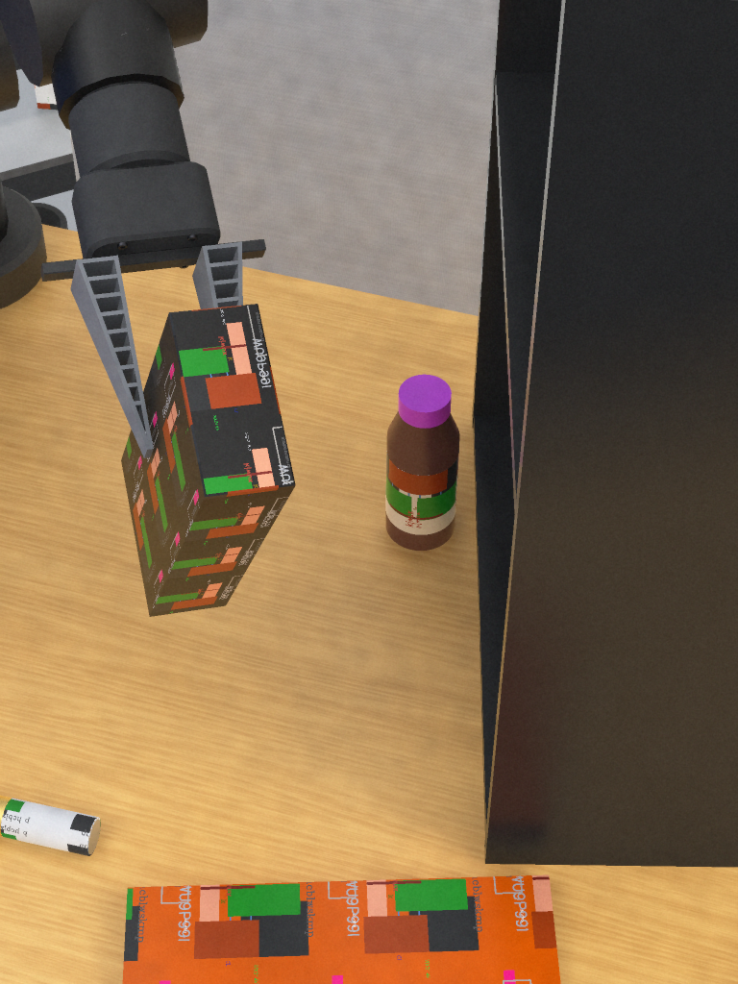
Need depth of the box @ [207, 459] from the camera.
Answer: approx. 82.4 centimeters
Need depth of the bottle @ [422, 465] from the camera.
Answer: approx. 113.5 centimeters
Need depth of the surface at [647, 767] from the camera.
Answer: approx. 98.0 centimeters
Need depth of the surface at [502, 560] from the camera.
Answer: approx. 117.4 centimeters
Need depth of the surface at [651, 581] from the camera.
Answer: approx. 87.0 centimeters
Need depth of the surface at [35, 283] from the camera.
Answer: approx. 133.8 centimeters
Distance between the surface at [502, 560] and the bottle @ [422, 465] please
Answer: approx. 8.3 centimeters
